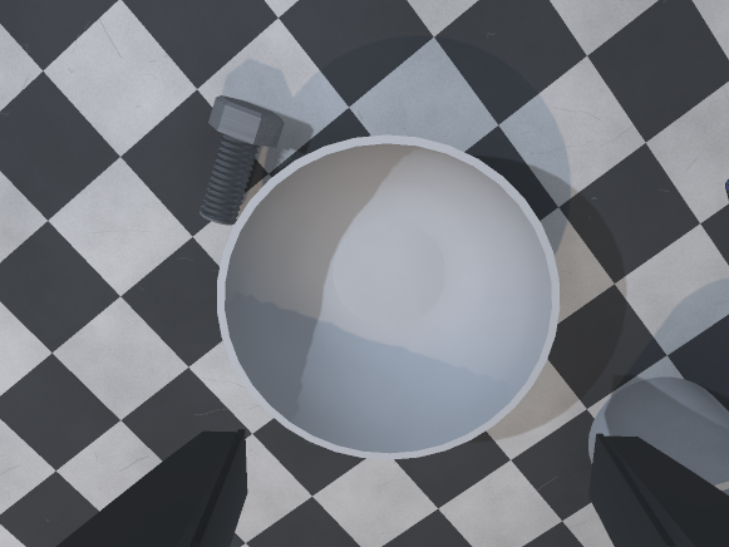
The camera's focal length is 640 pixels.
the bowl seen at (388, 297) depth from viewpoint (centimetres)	28.9
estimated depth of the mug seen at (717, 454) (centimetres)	23.7
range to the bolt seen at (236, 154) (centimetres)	25.8
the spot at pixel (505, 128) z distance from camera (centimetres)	26.9
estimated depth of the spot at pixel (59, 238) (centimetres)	29.2
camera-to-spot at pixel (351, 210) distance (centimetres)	27.7
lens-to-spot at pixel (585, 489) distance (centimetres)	31.7
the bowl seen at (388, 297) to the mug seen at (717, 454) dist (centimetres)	14.4
